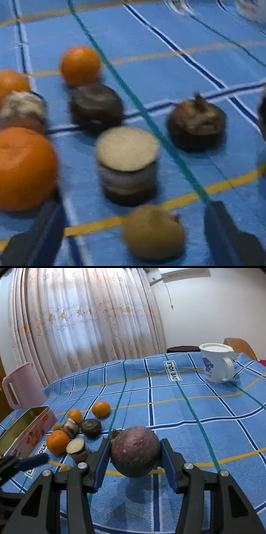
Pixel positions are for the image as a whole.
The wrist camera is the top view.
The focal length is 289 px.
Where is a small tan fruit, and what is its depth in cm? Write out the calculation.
Pixel: (154, 232)
Edges: (121, 234), (185, 234)
Size in the image = 185 − 121 = 64 px
Actual size ≈ 2.9 cm
Depth = focal length × actual size ÷ size in the image = 289 × 2.9 ÷ 64 = 13.1 cm
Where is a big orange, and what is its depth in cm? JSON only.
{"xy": [17, 167], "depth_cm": 13.3}
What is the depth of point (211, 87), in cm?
23.9
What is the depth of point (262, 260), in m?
0.077
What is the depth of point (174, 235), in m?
0.122
